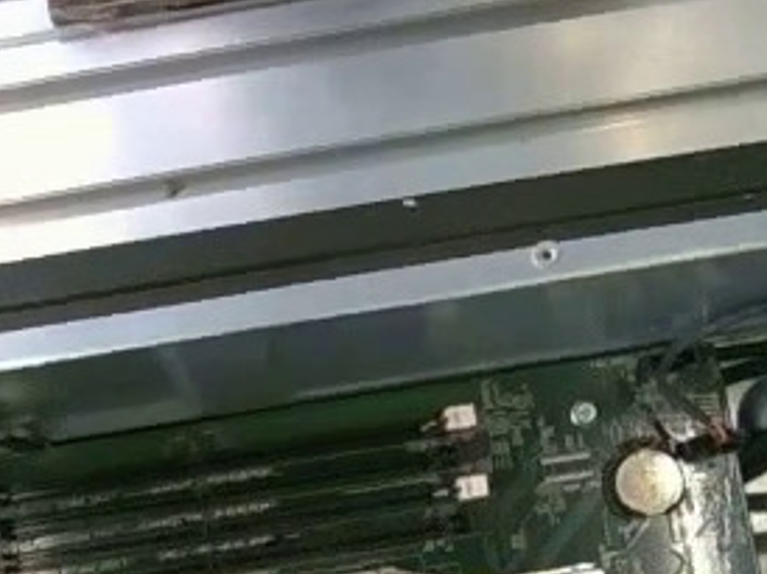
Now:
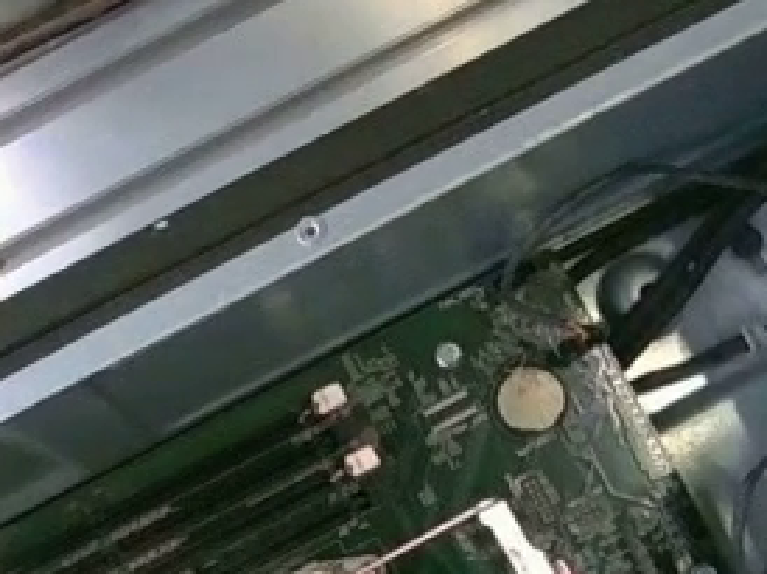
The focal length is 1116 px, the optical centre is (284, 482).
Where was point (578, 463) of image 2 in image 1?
[673, 557]
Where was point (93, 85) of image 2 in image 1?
[324, 47]
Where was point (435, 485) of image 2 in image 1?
[529, 533]
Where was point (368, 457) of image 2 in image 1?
[478, 486]
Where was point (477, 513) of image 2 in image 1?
[571, 573]
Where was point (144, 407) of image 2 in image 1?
[290, 368]
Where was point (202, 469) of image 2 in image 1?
[314, 444]
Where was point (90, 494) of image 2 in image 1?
[201, 433]
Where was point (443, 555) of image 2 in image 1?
out of view
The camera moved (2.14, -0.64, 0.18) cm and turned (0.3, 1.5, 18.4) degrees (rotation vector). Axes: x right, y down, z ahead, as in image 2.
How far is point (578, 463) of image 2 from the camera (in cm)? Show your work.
In image 1: (673, 557)
Lens distortion: small
Corrected for the turn = (673, 557) rotated by (-0.3, -1.5, -18.4) degrees = (646, 441)
Disparity in x = 646 - 578 = 68 px
Pixels from centre = 646 - 284 = 362 px
Depth = (focal length * move right - pixels from centre * move ahead) / disparity = (1116 * 2.14 - 362 * 0.18) / 68 = (2388.24 - 65.16) / 68 = 2323.08 / 68 = 34.2 cm
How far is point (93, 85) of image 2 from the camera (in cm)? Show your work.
In image 1: (324, 47)
Lens distortion: small
Corrected for the turn = (324, 47) rotated by (-0.3, -1.5, -18.4) degrees = (157, 67)
Disparity in x = 157 - 93 = 64 px
Pixels from centre = 157 - 284 = -127 px
Depth = (focal length * move right - pixels from centre * move ahead) / disparity = (1116 * 2.14 - (-127) * 0.18) / 64 = (2388.24 - (-22.86)) / 64 = 2411.1 / 64 = 37.7 cm
